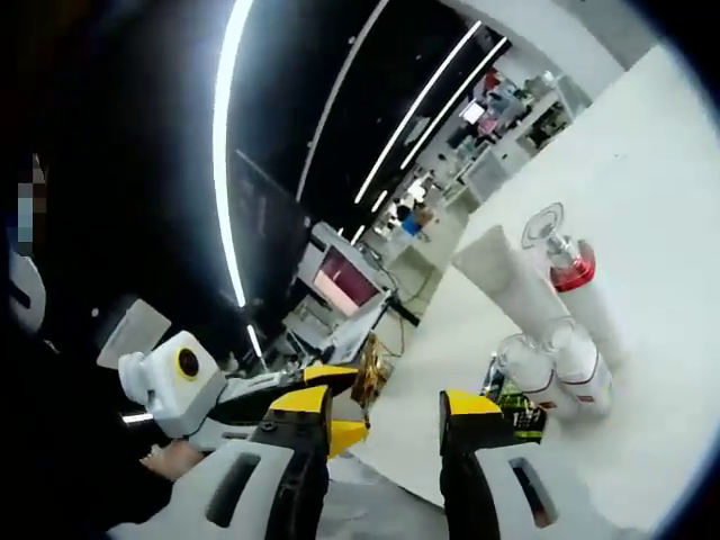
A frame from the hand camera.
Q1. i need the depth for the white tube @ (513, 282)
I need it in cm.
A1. around 15.7 centimetres

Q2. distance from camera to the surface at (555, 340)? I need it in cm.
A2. around 11.3 centimetres

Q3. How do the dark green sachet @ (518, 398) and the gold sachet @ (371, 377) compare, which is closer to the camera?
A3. the gold sachet

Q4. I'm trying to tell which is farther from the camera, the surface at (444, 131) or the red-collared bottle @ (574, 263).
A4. the surface at (444, 131)

